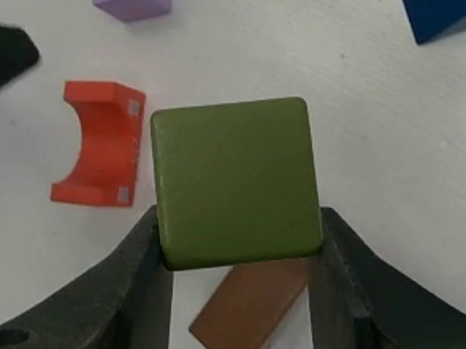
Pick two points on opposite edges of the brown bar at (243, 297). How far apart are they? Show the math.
Physical size: about 2.8 cm
Edges: (222, 282), (277, 323)
Size in the image = sqrt((277 - 222)^2 + (323 - 282)^2) = 69 px
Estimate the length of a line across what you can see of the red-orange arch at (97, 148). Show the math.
Physical size: about 5.8 cm
Edges: (91, 204), (106, 82)
Size in the image = sqrt((106 - 91)^2 + (204 - 82)^2) = 123 px
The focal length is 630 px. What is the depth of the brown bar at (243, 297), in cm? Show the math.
Depth = focal length * physical size / size in the image = 630 * 2.8 / 69 = 25.6 cm
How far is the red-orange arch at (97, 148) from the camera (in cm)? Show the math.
Depth = focal length * physical size / size in the image = 630 * 5.8 / 123 = 29.7 cm
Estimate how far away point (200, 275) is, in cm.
29.8
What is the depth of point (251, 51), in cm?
30.6
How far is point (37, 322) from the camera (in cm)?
8.0
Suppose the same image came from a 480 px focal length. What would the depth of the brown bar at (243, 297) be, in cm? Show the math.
Depth = focal length * physical size / size in the image = 480 * 2.8 / 69 = 19.5 cm
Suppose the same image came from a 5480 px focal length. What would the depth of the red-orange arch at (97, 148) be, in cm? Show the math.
Depth = focal length * physical size / size in the image = 5480 * 5.8 / 123 = 258.4 cm
